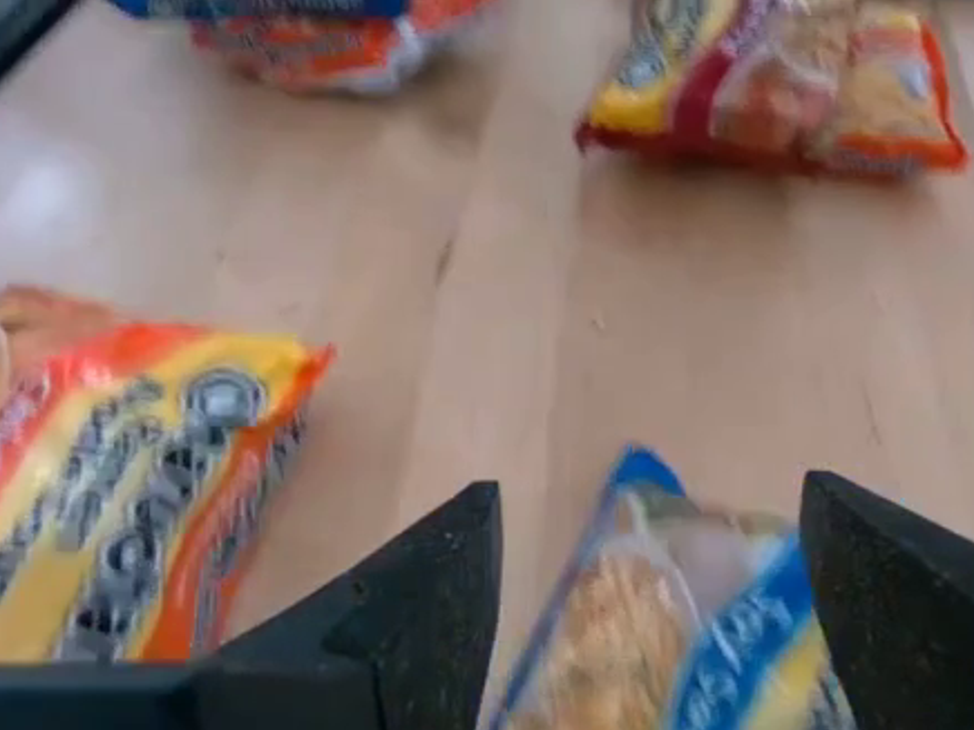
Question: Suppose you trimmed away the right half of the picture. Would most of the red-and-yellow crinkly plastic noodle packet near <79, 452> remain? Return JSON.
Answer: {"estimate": "yes"}

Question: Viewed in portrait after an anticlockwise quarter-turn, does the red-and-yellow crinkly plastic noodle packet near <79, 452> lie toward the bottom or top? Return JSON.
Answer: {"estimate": "bottom"}

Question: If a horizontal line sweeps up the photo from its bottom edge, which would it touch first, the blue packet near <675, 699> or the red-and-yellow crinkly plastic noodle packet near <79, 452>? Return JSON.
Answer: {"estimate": "the blue packet"}

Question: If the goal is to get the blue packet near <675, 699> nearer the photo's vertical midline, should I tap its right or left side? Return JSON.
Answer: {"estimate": "right"}

